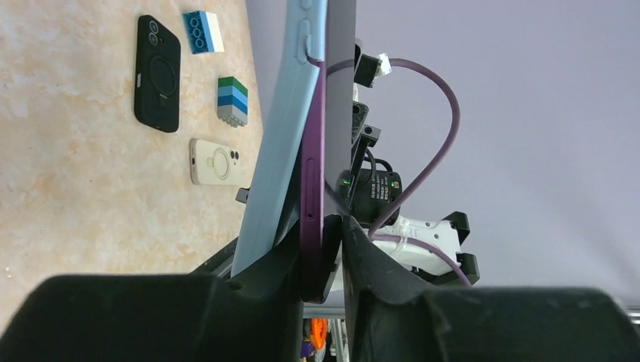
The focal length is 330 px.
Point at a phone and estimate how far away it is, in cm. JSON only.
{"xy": [156, 93], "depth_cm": 44.2}
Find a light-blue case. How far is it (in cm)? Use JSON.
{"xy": [299, 72], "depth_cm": 9.6}
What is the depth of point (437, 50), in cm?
77.7
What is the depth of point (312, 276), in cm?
10.7
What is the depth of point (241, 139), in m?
0.706
